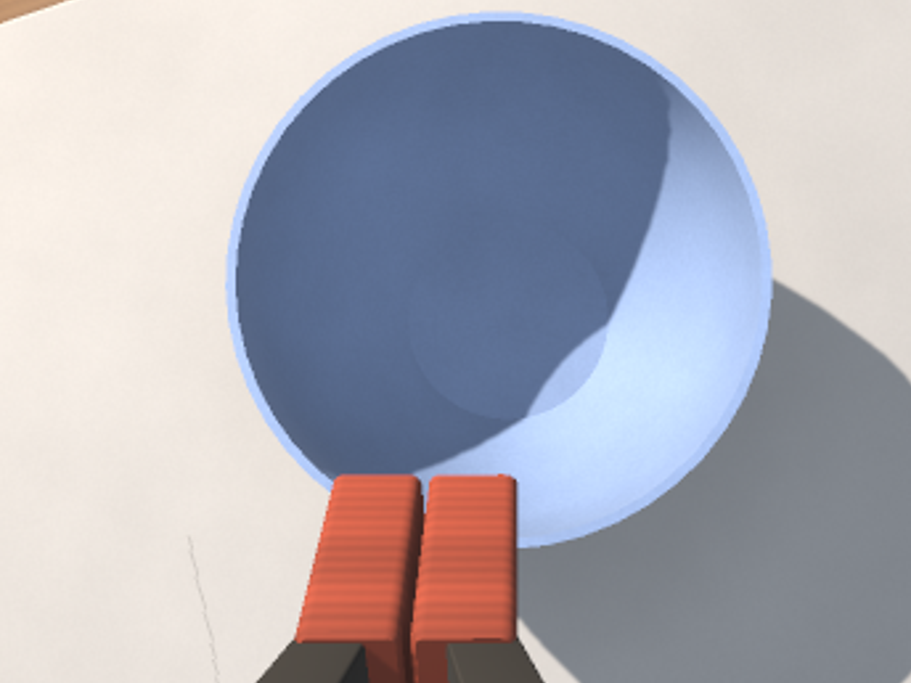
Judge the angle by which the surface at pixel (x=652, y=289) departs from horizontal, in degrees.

50°

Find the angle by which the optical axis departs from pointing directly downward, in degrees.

10°

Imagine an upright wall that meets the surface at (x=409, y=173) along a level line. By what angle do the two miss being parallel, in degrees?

35°

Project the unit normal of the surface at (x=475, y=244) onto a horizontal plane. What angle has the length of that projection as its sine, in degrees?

1°

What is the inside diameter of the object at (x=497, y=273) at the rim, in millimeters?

78 mm

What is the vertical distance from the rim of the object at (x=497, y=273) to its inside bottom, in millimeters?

41 mm

